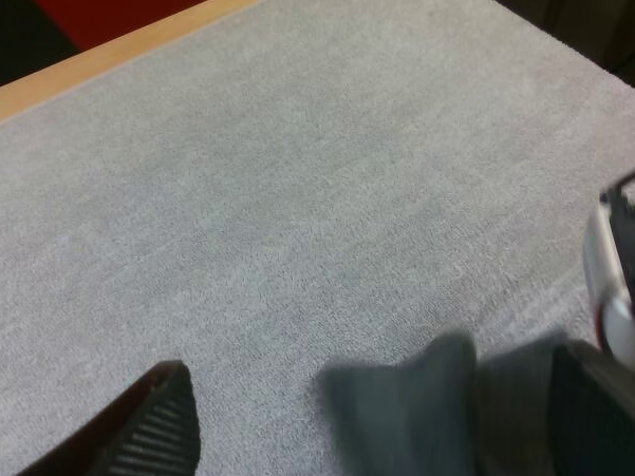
What's the range from the camera to the point at (221,38) (metres)? 0.662
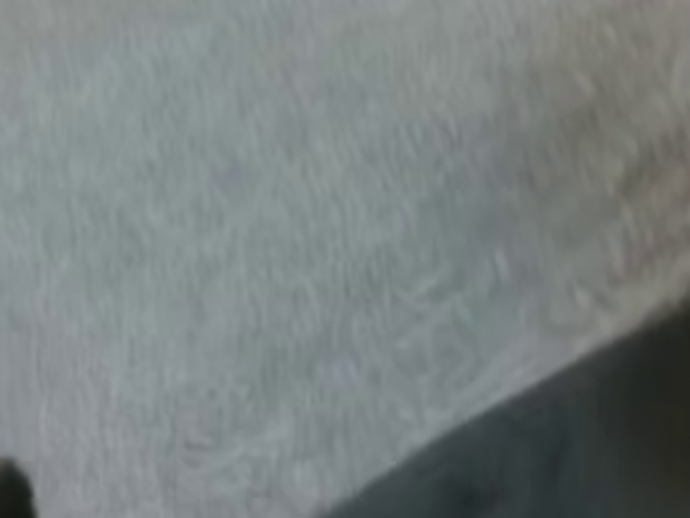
What's the range from the camera to the point at (618,236) (metres)? 0.471
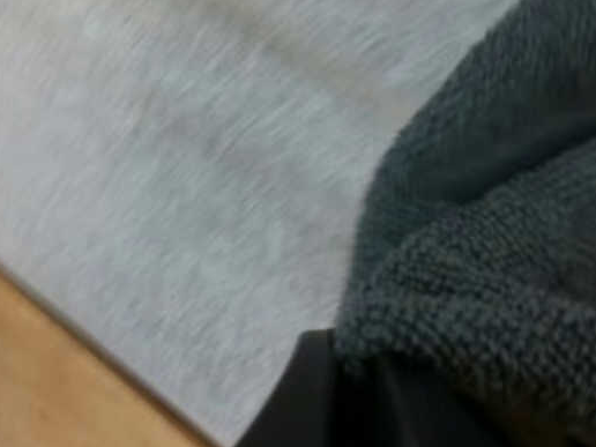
What's the range from the camera to the point at (143,232) (metres)? 0.261
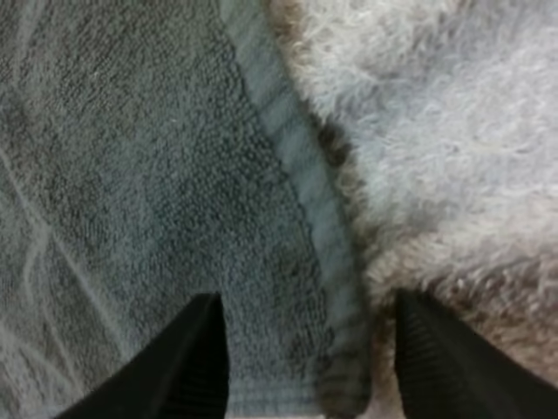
What's the range from the camera to the point at (42,295) (metres)? 0.195
